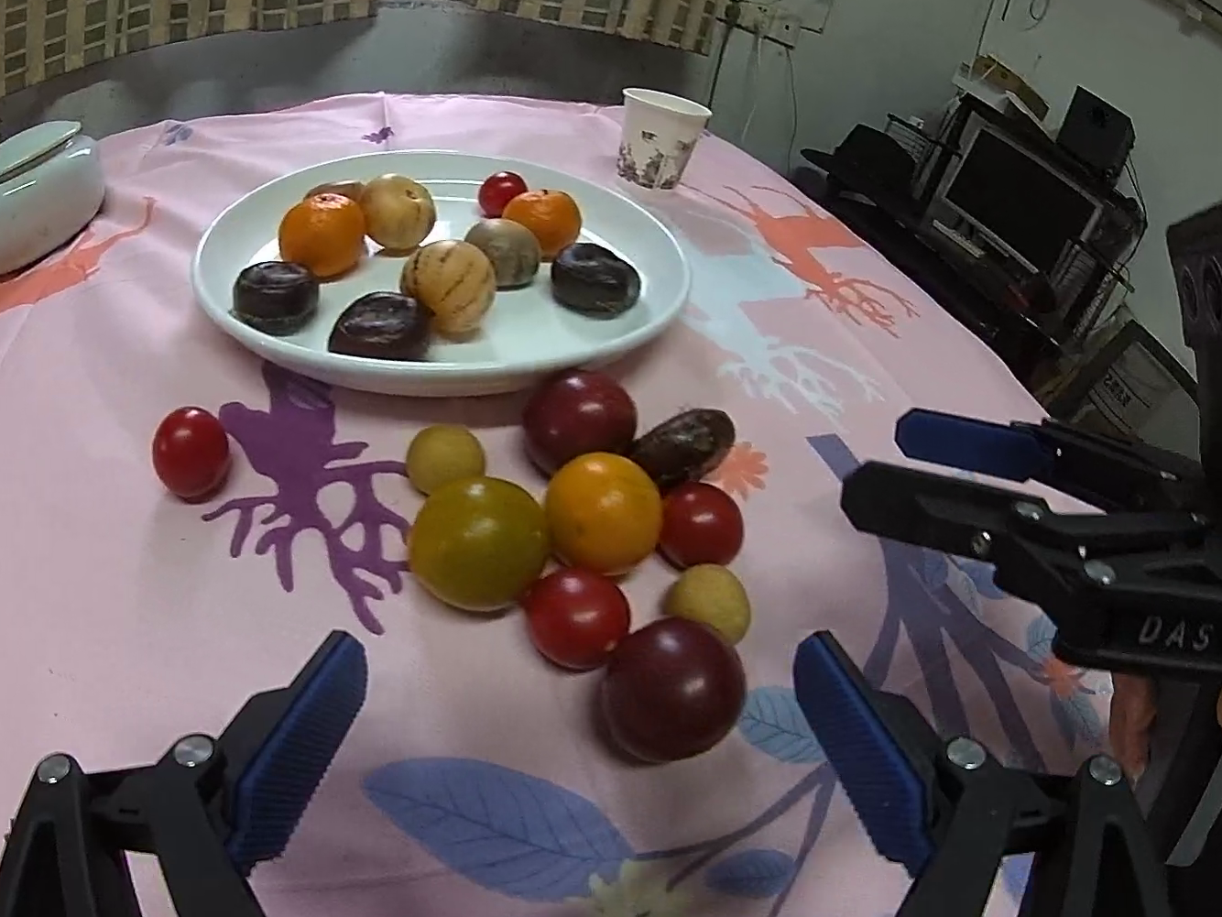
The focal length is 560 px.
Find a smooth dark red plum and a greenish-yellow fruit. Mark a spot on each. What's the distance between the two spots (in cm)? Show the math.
Smooth dark red plum: pixel (672, 690), depth ≈ 12.7 cm
Greenish-yellow fruit: pixel (476, 543), depth ≈ 14.8 cm
Offset in the image plane ≈ 6.0 cm
Depth offset = 14.8 − 12.7 = 2.1 cm
Straight-line distance = √(offset in the image plane² + depth offset²) = √(6.0² + 2.1²) = 6.4 cm
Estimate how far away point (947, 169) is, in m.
1.178
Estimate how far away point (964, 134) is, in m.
1.094
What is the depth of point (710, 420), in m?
0.193
